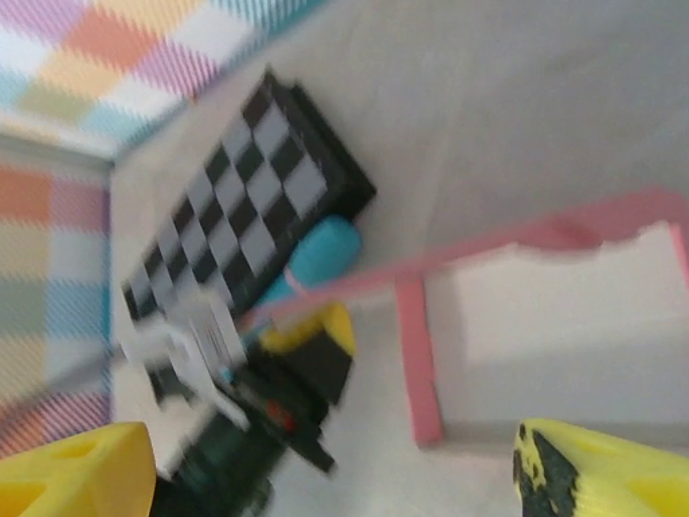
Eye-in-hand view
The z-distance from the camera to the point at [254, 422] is 0.31 m.
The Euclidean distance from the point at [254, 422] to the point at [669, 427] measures 0.24 m.
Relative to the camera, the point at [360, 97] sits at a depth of 0.50 m.
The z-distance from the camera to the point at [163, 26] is 0.59 m.
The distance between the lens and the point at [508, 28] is 0.41 m.
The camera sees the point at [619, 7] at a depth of 0.36 m.
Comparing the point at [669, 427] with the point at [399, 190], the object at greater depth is the point at [399, 190].
